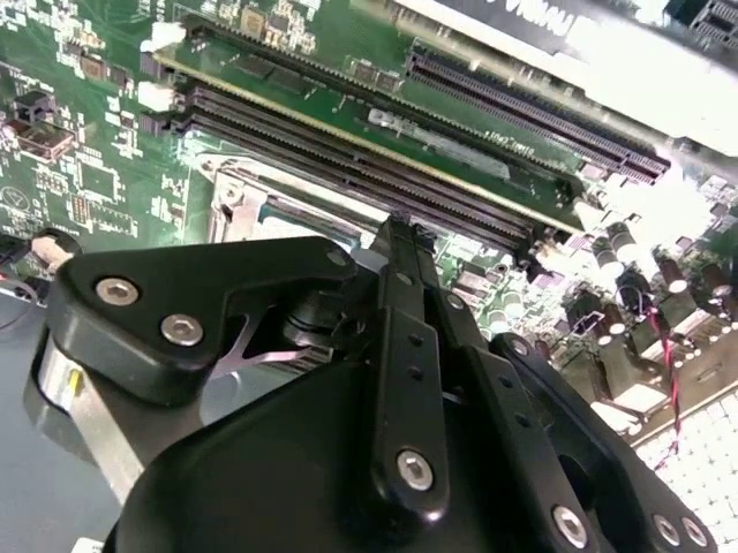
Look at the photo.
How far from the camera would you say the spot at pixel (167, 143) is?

Maybe 17.6cm.

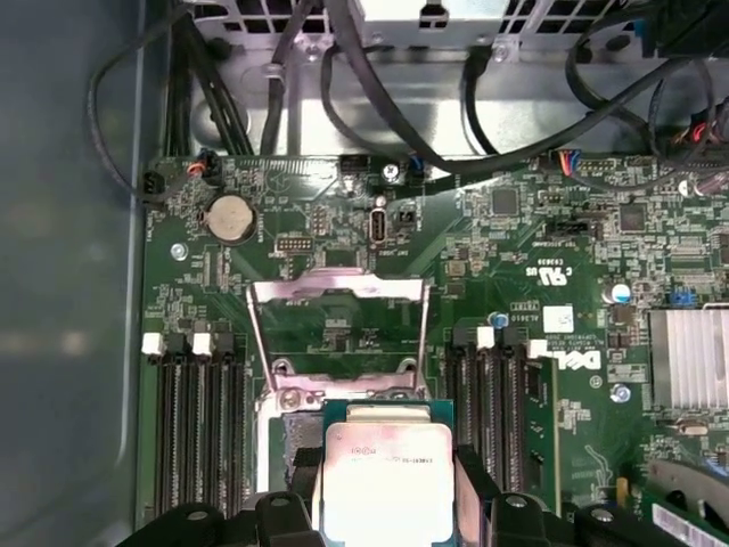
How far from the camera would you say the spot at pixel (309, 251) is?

Maybe 20.2cm.

